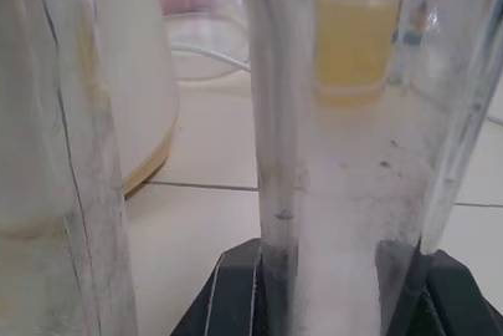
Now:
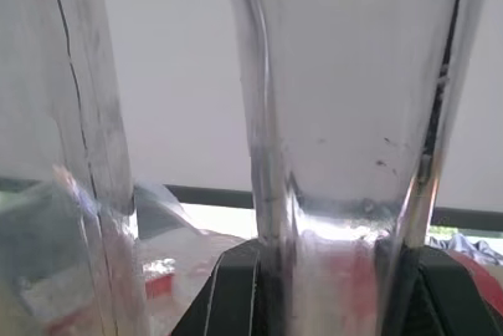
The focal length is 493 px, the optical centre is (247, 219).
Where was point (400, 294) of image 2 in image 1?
on the gripper
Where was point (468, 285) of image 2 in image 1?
on the gripper
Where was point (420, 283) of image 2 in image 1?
on the gripper
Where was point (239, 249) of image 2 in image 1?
on the gripper
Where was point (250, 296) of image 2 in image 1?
on the gripper
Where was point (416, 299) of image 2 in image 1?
on the gripper
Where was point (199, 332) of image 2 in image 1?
on the gripper
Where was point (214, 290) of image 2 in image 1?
on the gripper
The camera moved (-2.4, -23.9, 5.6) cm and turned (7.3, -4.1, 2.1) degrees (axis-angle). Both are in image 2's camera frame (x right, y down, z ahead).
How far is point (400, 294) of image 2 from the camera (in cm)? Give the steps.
In image 1: it moves with the camera, so can't triangulate
Depth ≈ 7.4 cm
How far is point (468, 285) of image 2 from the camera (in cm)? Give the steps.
In image 1: it moves with the camera, so can't triangulate
Depth ≈ 7.3 cm
